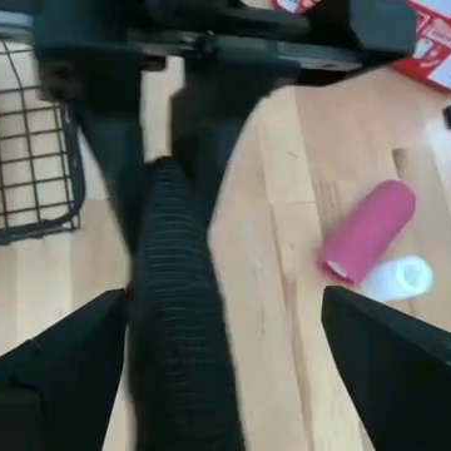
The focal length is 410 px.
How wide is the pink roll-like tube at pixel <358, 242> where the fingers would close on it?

about 4.1 cm

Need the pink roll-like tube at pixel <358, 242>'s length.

about 10.9 cm

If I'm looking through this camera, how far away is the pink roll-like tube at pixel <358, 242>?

about 35.1 cm

